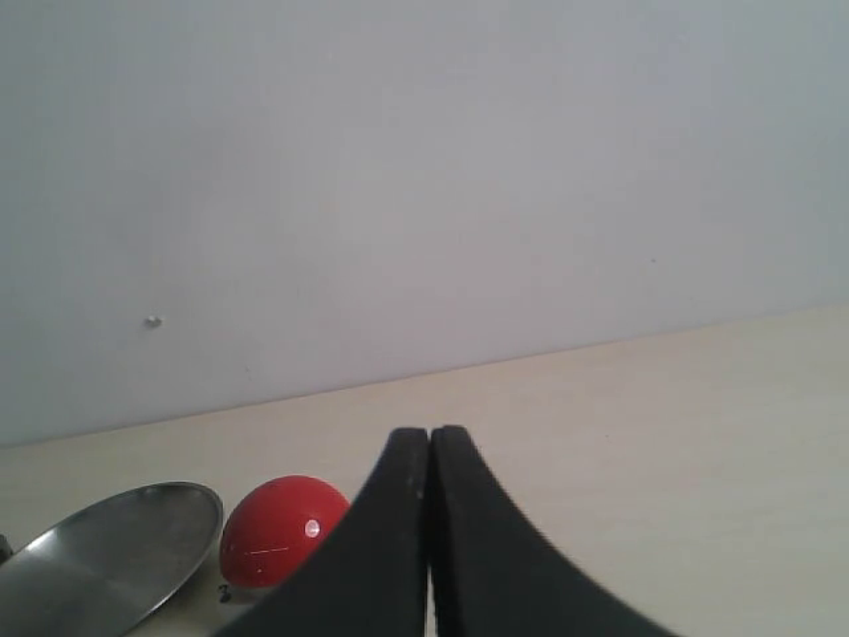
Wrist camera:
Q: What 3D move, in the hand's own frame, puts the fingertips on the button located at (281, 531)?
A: left 86 millimeters, then down 208 millimeters, then forward 232 millimeters
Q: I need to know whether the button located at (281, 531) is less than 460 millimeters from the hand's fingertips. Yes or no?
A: yes
